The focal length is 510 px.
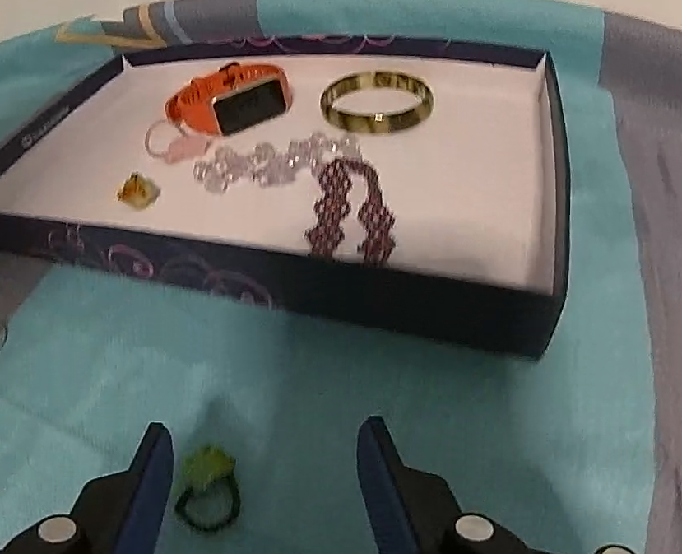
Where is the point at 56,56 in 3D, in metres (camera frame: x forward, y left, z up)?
(0.434, 0.289, 0.241)

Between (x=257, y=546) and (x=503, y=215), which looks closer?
(x=257, y=546)

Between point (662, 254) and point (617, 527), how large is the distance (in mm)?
117

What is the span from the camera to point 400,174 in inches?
8.88

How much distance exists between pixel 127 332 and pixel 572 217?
0.187 m

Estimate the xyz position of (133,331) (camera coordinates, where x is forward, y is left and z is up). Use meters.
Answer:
(0.179, 0.078, -0.020)

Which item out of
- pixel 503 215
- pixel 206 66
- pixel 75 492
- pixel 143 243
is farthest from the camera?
pixel 206 66

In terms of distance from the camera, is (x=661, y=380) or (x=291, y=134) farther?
(x=291, y=134)

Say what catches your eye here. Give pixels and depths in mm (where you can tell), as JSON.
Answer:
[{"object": "maroon bracelet", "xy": [350, 218]}, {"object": "amber charm", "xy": [138, 192], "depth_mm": 226}, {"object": "green-stone ring", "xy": [207, 486]}, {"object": "dark box", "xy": [259, 287], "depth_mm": 172}, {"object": "yellow-black bangle", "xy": [377, 103]}, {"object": "orange watch", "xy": [229, 103], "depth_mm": 255}]

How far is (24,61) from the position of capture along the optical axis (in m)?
0.450

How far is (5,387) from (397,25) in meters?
0.327

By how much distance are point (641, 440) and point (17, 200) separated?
317 mm

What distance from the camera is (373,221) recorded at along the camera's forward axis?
20.3 centimetres

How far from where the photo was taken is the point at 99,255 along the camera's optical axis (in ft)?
0.628

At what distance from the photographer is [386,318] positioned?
0.530 ft

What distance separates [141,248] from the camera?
0.583ft

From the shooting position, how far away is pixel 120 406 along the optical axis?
0.511 ft

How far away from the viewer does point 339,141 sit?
0.801ft
